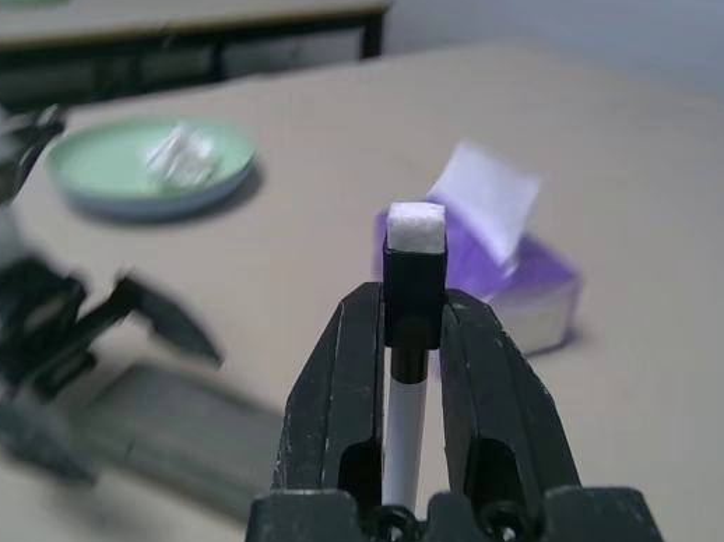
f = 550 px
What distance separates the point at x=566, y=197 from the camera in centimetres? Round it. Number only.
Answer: 60
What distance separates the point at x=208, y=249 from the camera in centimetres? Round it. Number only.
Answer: 47
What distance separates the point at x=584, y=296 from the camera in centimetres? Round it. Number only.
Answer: 45
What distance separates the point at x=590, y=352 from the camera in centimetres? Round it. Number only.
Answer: 40
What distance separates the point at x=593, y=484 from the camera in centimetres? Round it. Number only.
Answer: 31
